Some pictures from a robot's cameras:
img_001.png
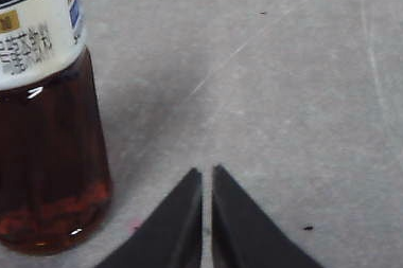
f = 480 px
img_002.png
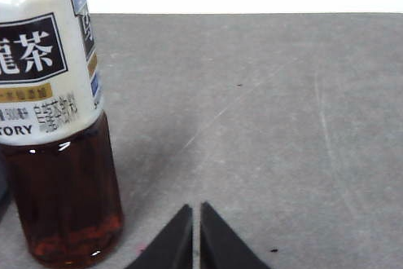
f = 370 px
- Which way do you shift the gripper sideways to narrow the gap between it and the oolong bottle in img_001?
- left
